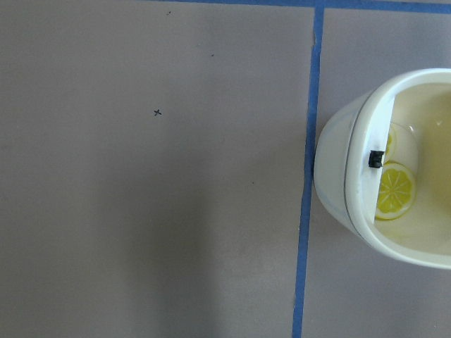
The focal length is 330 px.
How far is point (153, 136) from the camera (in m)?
0.355
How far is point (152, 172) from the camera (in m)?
0.357
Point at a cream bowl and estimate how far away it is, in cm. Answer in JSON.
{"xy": [394, 184], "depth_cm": 34.6}
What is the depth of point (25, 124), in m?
0.357
